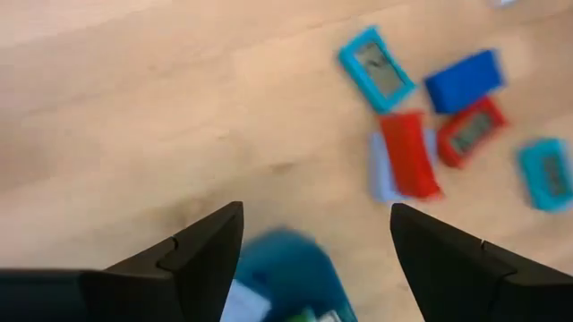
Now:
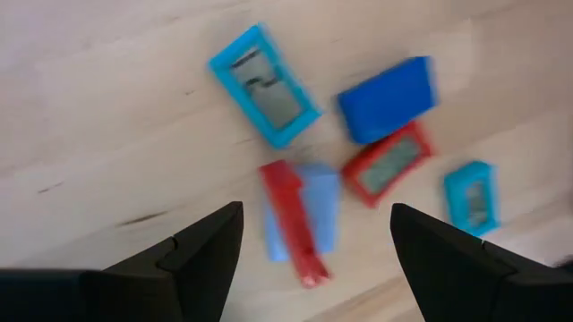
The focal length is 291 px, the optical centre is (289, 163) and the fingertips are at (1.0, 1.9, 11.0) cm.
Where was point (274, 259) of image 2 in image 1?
[384, 197]
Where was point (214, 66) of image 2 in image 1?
[342, 53]
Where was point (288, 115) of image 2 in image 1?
[392, 87]
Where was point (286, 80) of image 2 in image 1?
[392, 63]
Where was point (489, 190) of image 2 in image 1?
[562, 164]
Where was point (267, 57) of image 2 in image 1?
[378, 48]
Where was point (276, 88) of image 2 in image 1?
[384, 68]
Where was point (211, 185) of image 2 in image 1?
[331, 141]
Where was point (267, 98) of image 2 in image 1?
[378, 74]
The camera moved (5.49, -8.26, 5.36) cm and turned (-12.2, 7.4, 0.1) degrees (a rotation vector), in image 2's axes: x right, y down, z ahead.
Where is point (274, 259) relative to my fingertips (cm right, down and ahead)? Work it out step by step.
In image 1: (384, 197)
Lens distortion: small
Without the rotation = (384, 197) rotated by (12.2, -7.4, -0.1) degrees = (344, 134)
Shift in y = 134 - 259 = -125 px
Pixels from centre = 134 - 163 = -29 px
Depth = (focal length * move down - pixels from centre * move ahead) / shift = (291 * (-8.26) - (-29) * 5.36) / (-125) = (-2403.66 - (-155.44)) / (-125) = -2248.22 / (-125) = 18.0 cm
Right of the camera = (x - centre x) * depth / focal length = (274 - 289) * 18.0 / 291 = -0.9 cm
Down from the camera = (y - centre y) * depth / focal length = (259 - 163) * 18.0 / 291 = 5.9 cm
Offset = (right, down, depth) - fingertips = (-0.9, 5.9, 18.0) - (1.0, 1.9, 11.0) = (-1.9, 4.0, 7.0) cm
Is that point where the fingertips would close? no
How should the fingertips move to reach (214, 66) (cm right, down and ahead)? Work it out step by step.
In image 1: (342, 53)
Lens distortion: small
Without the rotation = (342, 53) rotated by (12.2, -7.4, -0.1) degrees = (307, -23)
Shift in x = 307 - 214 = 93 px
Pixels from centre = 307 - 289 = 18 px
Depth = (focal length * move right - pixels from centre * move ahead) / shift = (291 * 5.49 - 18 * 5.36) / 93 = (1597.59 - 96.48) / 93 = 1501.11 / 93 = 16.1 cm
Right of the camera = (x - centre x) * depth / focal length = (214 - 289) * 16.1 / 291 = -4.1 cm
Down from the camera = (y - centre y) * depth / focal length = (66 - 163) * 16.1 / 291 = -5.4 cm
Offset = (right, down, depth) - fingertips = (-4.1, -5.4, 16.1) - (1.0, 1.9, 11.0) = (-5.1, -7.3, 5.1) cm
Is that point where the fingertips would close? no
